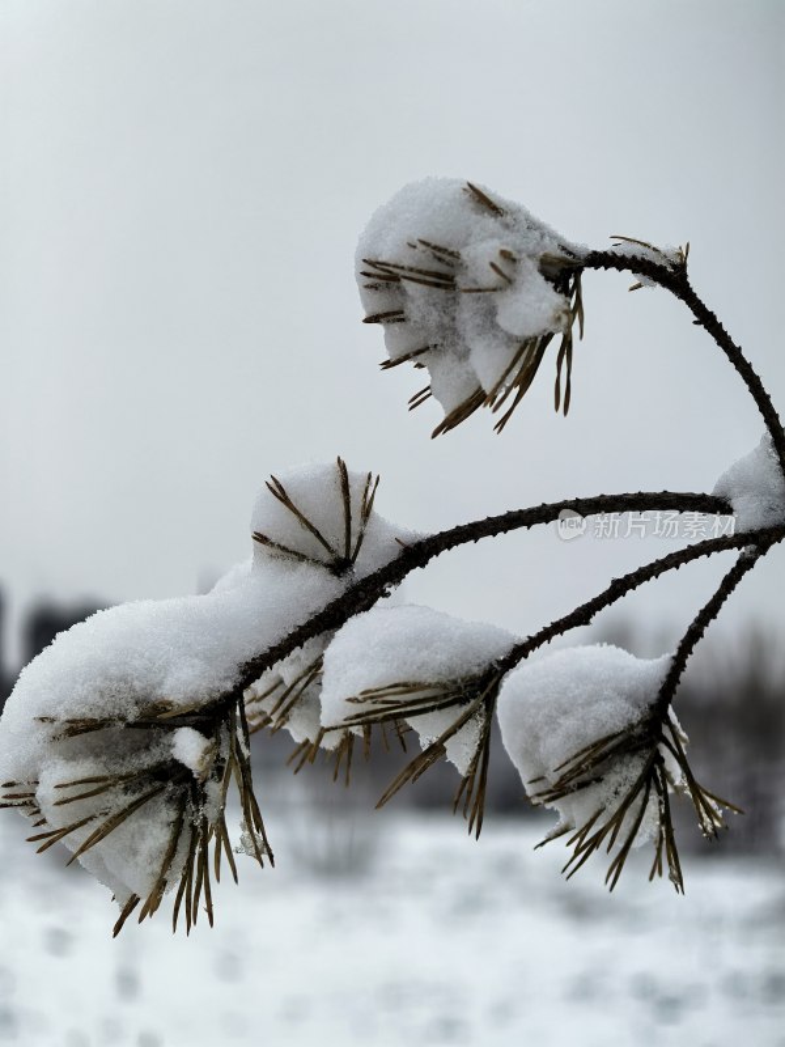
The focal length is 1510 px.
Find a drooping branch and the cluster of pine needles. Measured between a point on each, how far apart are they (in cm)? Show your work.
Drooping branch: pixel (459, 538), depth ≈ 47.0 cm
Cluster of pine needles: pixel (499, 279), depth ≈ 45.3 cm
Difference in the image plane ≈ 7.9 cm
Depth difference = 47.0 - 45.3 = 1.7 cm
Straight-line distance = √(difference in the image plane² + depth difference²) = √(7.9² + 1.7²) = 8.1 cm
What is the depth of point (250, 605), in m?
0.469
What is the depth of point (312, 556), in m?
0.492
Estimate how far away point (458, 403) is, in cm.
48.1
